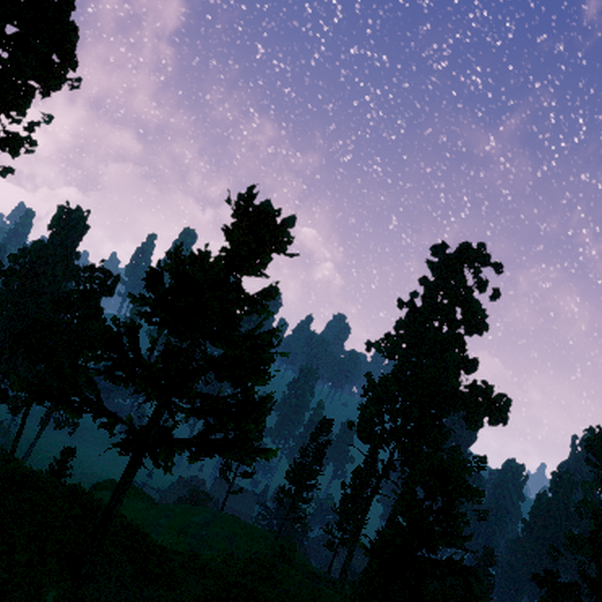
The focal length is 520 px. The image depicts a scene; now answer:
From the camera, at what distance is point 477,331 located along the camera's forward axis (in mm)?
55579

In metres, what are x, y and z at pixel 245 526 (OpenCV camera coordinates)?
(-7.38, 28.63, 66.92)

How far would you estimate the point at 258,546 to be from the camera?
63247mm

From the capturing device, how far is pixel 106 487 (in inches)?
2789

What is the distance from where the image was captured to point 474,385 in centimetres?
5434

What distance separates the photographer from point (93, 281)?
50139 mm

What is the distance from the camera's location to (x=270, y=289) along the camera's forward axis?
550 inches

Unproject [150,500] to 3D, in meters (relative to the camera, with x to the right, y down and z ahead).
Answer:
(-21.55, 27.89, 72.93)

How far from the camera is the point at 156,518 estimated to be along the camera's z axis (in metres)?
66.7

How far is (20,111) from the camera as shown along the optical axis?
2268 centimetres

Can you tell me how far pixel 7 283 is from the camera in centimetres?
7673
